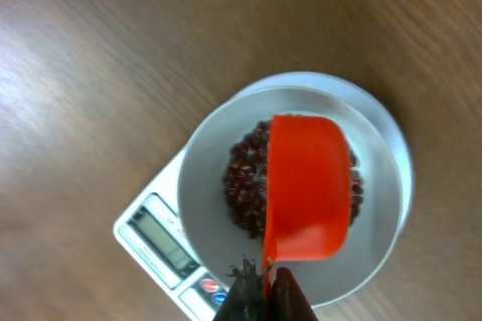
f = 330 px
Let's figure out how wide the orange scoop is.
3.1 cm
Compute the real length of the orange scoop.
5.4 cm
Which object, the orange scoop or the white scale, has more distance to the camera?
The white scale
